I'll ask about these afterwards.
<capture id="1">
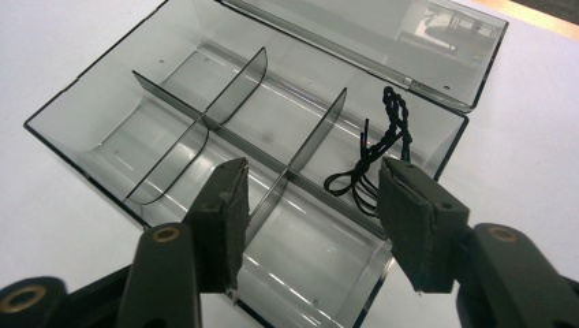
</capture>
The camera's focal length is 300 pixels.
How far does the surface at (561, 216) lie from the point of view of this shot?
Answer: 6.2 in
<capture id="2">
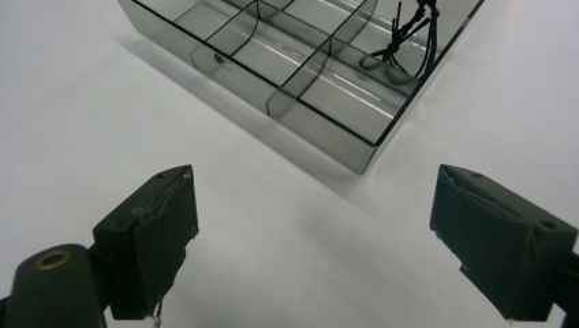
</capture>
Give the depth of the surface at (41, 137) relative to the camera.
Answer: 7.2 in
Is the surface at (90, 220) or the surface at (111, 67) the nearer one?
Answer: the surface at (90, 220)
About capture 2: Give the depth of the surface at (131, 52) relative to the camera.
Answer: 8.3 in
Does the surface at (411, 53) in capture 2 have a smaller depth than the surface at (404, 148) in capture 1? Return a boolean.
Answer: false
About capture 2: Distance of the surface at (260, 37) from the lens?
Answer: 8.3 in
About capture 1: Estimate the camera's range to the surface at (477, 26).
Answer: 8.4 in
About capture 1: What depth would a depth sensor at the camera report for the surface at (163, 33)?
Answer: 7.6 in
